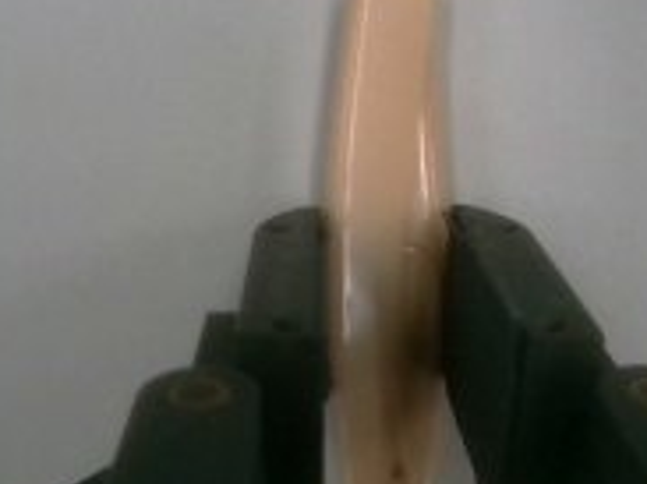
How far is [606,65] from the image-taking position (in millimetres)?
109

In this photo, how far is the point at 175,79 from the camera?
4.33 inches

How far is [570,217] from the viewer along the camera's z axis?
0.109 meters

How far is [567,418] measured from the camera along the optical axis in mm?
70

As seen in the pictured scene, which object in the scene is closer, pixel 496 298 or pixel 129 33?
pixel 496 298

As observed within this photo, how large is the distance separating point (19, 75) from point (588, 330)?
0.086 metres

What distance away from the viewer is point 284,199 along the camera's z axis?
11.0 cm

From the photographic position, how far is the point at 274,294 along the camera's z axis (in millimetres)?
75

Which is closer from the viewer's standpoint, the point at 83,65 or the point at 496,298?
the point at 496,298

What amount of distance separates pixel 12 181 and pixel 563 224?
0.080 m

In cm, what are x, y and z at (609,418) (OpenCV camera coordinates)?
(2.4, 1.5, 6.4)

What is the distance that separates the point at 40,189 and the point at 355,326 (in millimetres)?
52

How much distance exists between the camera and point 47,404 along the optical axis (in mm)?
110

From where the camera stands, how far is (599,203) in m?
0.109

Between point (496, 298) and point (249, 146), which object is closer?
point (496, 298)

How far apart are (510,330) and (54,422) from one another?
0.232 ft

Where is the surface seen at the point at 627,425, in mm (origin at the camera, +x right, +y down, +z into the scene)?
(24, 15, 62)
